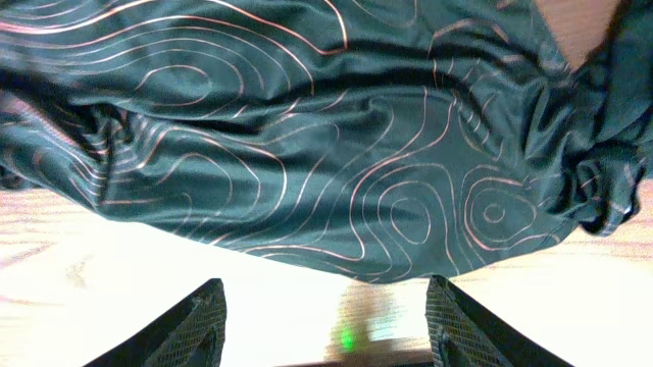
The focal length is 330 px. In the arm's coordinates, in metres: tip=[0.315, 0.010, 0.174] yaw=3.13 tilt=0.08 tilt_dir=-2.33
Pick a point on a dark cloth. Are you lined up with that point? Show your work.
Dark cloth: pixel (372, 141)
Where the gripper would land: (312, 143)
Gap right in the picture ≈ 0.048 m
Gap up in the picture ≈ 0.003 m
Picture right, in the arm's axes = (cos(yaw), sin(yaw)) = (cos(3.13), sin(3.13)) = (-1.000, 0.012)
Picture up, in the arm's axes = (-sin(yaw), cos(yaw)) = (-0.012, -1.000)
Move = gap right × picture right + gap up × picture up = 0.048 × (-1.000, 0.012) + 0.003 × (-0.012, -1.000) = (-0.048, -0.002) m
Goal = tip + move = (0.315, 0.010) + (-0.048, -0.002) = (0.267, 0.008) m
Length of the move = √((-0.048)² + (-0.002)²) = 0.048 m
Lined up (within 0.02 m)? 0.048 ≥ 0.02, so no
